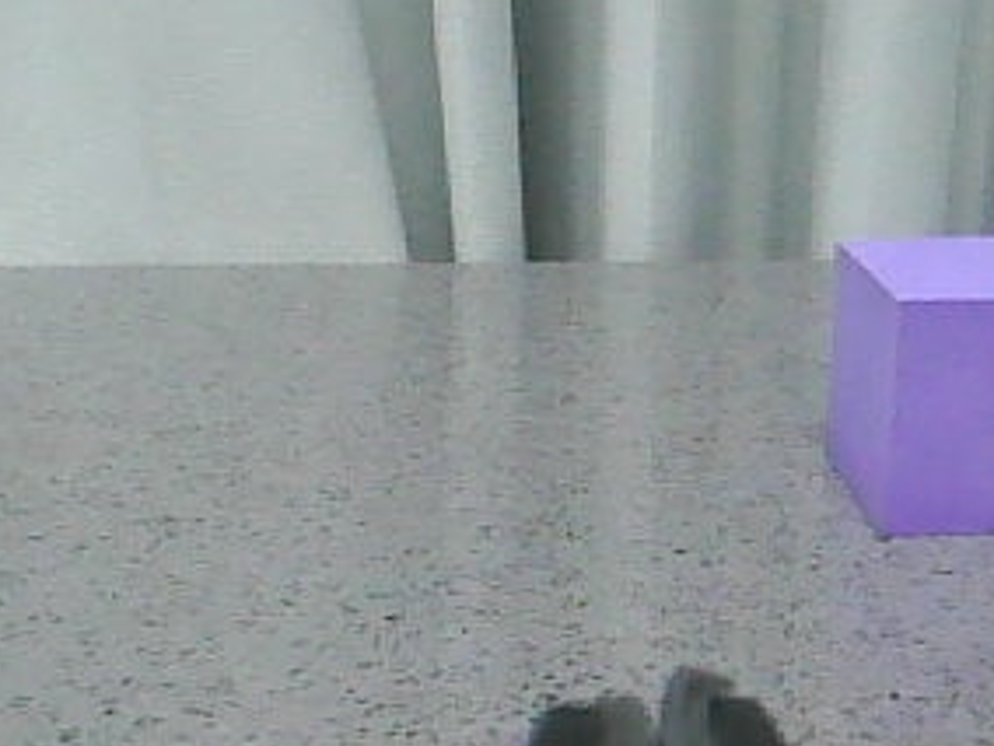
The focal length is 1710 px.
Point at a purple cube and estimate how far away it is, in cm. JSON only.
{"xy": [981, 351], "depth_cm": 39.9}
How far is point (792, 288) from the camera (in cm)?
62.4
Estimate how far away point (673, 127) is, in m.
0.661
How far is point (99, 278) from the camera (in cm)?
62.7
